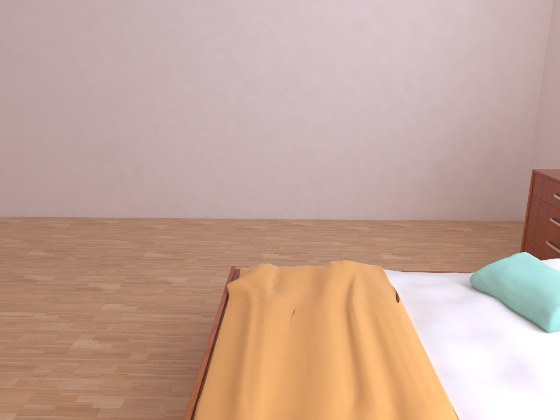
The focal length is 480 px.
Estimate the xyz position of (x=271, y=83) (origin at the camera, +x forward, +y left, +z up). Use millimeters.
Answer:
(3822, 67, 998)

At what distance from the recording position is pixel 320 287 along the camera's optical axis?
205 centimetres

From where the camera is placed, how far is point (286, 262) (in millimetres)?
3206

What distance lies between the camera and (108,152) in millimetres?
4010

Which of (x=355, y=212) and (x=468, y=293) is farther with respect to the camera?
(x=355, y=212)

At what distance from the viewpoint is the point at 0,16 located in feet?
12.3

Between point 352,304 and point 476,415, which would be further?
point 352,304

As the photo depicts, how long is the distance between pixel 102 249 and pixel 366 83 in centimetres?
234

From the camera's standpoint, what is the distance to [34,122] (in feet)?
13.0

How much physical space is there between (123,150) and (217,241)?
46.1 inches

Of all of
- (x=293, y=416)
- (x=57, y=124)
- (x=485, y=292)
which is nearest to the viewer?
(x=293, y=416)

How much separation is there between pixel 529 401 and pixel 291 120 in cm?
288

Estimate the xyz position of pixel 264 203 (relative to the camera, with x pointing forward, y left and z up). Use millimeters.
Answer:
(4096, 127, 58)

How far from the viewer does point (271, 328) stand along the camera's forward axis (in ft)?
5.69

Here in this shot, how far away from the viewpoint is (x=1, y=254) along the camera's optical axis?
3333 mm

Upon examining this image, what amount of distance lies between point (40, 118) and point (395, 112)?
9.41 feet

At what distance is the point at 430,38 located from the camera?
3698 mm

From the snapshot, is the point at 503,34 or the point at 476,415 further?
the point at 503,34

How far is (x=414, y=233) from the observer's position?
3.78m

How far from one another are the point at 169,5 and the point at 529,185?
318 cm

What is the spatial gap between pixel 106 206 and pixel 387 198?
2.38 m

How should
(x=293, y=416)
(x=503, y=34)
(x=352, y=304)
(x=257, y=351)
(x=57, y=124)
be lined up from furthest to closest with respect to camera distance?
(x=57, y=124) > (x=503, y=34) > (x=352, y=304) > (x=257, y=351) > (x=293, y=416)

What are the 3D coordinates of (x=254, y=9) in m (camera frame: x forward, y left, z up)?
(3.67, 0.19, 1.52)
